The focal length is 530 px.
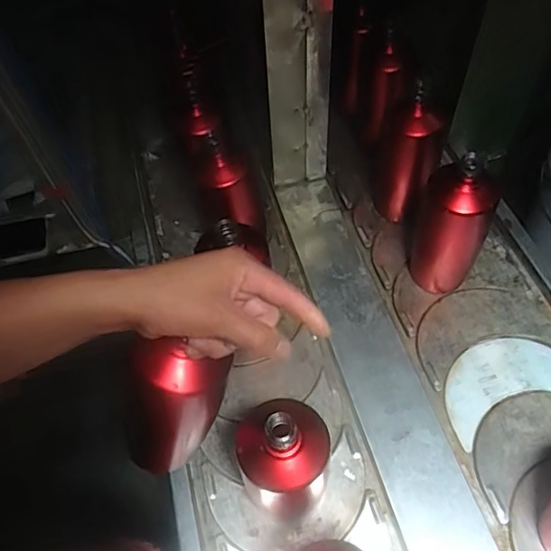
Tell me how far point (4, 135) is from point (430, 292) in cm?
90.6

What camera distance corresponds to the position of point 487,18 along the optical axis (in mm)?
685

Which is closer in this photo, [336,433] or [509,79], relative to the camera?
[336,433]

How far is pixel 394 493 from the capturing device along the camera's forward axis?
572mm

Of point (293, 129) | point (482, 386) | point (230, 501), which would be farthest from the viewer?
point (293, 129)

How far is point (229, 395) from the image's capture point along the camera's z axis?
650 millimetres

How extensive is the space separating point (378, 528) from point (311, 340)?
0.233 metres

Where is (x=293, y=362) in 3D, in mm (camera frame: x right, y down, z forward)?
(22, 110, 671)

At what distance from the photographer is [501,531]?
1.803 ft

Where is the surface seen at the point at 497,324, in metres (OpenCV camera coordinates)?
(0.283, 0.063, 0.679)

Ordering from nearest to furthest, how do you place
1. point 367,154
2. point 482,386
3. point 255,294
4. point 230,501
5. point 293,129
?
point 255,294
point 230,501
point 482,386
point 293,129
point 367,154

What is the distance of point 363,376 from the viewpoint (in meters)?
0.641

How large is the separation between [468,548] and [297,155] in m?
0.535

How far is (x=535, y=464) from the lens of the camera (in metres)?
0.583

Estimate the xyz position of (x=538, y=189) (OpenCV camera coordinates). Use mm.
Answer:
(660, -216, 1331)

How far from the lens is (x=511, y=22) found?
26.93 inches

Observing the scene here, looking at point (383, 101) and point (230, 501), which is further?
point (383, 101)

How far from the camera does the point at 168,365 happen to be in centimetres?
39.2

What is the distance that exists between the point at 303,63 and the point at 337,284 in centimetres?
28.4

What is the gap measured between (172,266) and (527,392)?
1.572ft

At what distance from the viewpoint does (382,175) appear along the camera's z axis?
77.7 centimetres

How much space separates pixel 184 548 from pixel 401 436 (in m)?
0.260
